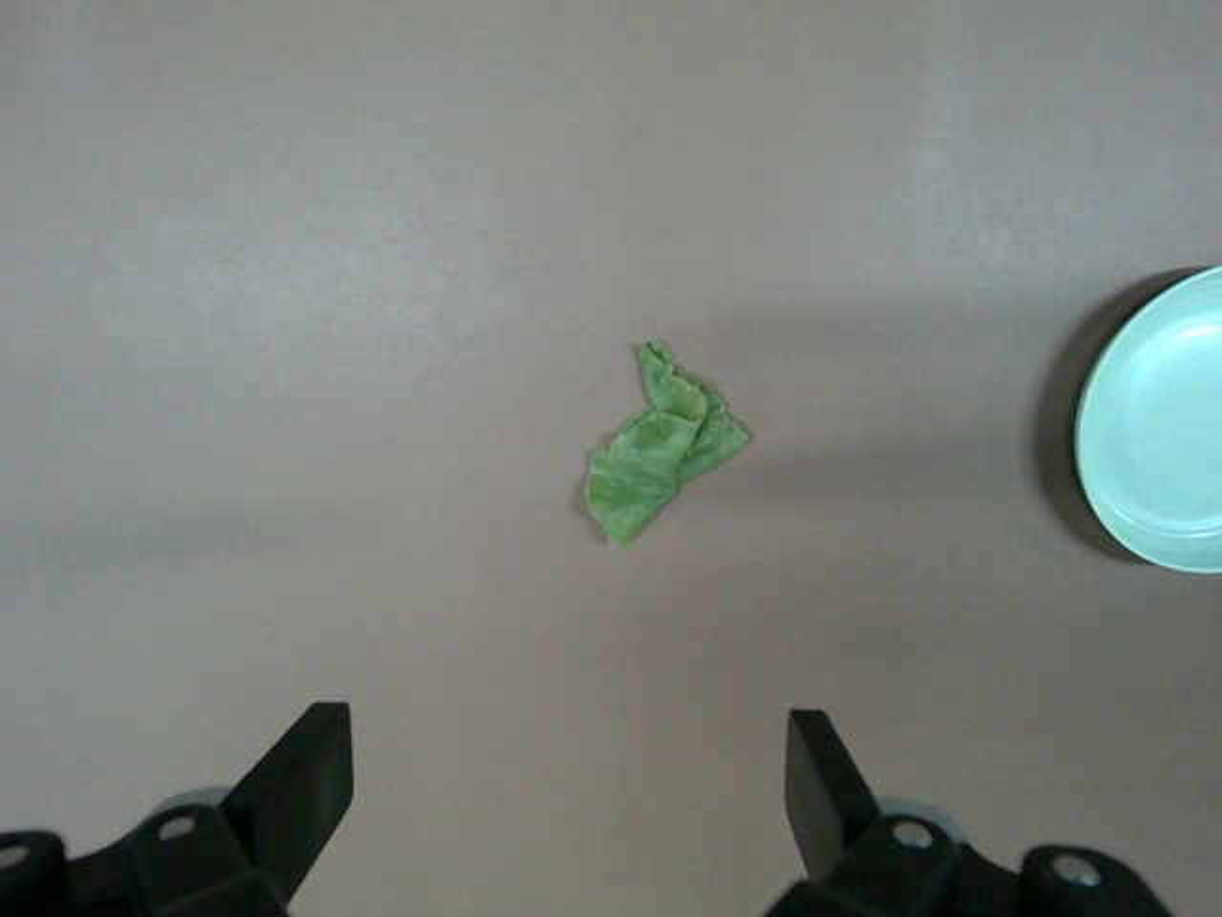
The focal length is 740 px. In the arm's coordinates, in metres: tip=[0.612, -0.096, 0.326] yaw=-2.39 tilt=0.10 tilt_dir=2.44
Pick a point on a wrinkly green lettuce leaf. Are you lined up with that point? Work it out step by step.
Wrinkly green lettuce leaf: at (676, 440)
Spot straight below the gripper: (595, 471)
Offset right in the picture ≈ 0.052 m
Offset up in the picture ≈ 0.022 m
Picture right, in the arm's axes = (cos(yaw), sin(yaw)) = (cos(-2.39), sin(-2.39)) = (-0.731, -0.683)
Picture up, in the arm's axes = (-sin(yaw), cos(yaw)) = (0.683, -0.731)
Move = offset right × picture right + offset up × picture up = 0.052 × (-0.731, -0.683) + 0.022 × (0.683, -0.731) = (-0.023, -0.052) m
Goal = tip + move = (0.612, -0.096) + (-0.023, -0.052) = (0.589, -0.148) m
Distance to move = √((-0.023)² + (-0.052)²) = 0.057 m
Lined up (within 0.02 m)? 0.057 ≥ 0.02, so no
